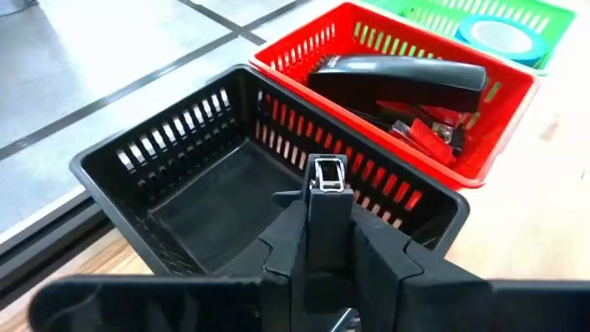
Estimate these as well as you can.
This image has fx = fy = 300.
### Depth reading at the surface at [383, 186]? I need it in centimetres.
The surface at [383, 186] sits about 16.3 cm away.

### From the camera, how far is the surface at [114, 27]? I need it in centimetres.
It's about 151.3 cm away.

### Looking at this photo, what's the depth of the surface at [305, 69]? I need it in centimetres.
Approximately 22.9 cm.

### Find the distance between the surface at [342, 216] and the camera. I need it in centimetres.
I'd say 8.7 cm.

### Find the distance between the surface at [130, 154] and the camera. I need it in centimetres.
Roughly 15.8 cm.

